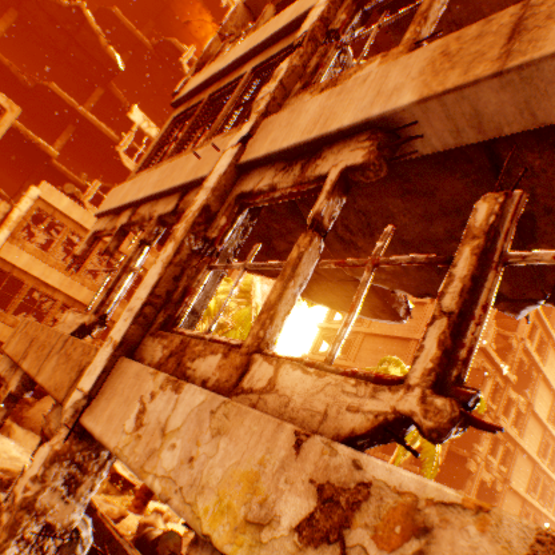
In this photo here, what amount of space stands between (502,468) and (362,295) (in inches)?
1321

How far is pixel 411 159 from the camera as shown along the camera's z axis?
3.78m

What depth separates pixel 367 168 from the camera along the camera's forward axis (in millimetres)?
3267

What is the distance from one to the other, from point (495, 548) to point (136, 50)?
106ft

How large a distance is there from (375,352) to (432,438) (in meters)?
31.7

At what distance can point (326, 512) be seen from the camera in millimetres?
1647

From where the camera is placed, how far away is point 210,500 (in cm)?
214

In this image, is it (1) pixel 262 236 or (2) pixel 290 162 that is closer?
(2) pixel 290 162

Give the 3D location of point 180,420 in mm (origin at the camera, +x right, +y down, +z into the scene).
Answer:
(-629, 953, 2759)

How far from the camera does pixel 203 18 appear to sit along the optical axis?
27.9 metres

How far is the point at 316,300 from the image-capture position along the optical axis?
26.3 feet

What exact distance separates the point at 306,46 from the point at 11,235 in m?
17.6

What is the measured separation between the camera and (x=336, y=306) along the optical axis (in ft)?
25.7

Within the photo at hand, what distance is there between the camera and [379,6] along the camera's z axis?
19.3 ft

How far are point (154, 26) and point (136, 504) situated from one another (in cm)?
2895

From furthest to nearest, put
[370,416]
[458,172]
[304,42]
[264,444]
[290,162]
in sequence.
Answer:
[304,42] → [290,162] → [458,172] → [264,444] → [370,416]

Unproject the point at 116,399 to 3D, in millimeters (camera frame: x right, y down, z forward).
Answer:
(-1337, 1042, 3585)

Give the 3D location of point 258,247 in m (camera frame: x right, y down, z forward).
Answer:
(-0.16, -0.24, 3.87)

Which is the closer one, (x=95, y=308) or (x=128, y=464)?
(x=128, y=464)

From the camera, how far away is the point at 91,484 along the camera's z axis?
12.6 feet

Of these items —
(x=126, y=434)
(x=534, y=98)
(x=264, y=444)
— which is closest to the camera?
(x=264, y=444)

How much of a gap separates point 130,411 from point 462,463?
32.7 metres

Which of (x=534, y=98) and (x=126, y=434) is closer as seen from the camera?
(x=534, y=98)
